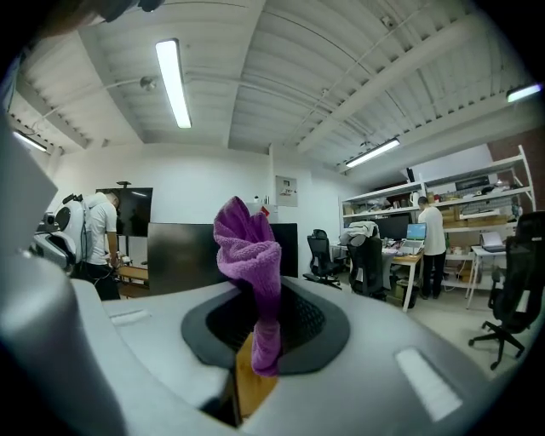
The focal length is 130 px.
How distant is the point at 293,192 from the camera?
226.4 cm

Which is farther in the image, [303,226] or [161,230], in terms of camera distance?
[303,226]

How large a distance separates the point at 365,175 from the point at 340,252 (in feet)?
6.37

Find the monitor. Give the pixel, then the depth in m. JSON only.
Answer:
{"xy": [184, 251], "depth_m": 0.351}

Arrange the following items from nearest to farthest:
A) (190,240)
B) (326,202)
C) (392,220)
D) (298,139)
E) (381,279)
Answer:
(190,240)
(381,279)
(392,220)
(298,139)
(326,202)

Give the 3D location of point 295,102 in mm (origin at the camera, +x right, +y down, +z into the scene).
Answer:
(292, -1479, 1341)

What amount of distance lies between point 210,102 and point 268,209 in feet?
5.37

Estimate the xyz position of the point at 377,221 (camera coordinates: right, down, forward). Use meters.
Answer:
(1.725, 0.102, 1.781)

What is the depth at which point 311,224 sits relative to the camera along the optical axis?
92.67 inches

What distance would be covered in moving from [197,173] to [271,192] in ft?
4.21

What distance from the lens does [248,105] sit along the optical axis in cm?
136.6

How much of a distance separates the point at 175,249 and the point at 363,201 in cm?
348.8

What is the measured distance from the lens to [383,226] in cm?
169.9

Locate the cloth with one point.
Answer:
(248, 256)

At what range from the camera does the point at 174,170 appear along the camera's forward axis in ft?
5.58

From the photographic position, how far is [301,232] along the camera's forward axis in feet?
7.43

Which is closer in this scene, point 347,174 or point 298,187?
point 298,187

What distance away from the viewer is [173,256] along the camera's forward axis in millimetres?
351

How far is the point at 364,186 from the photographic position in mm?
3346
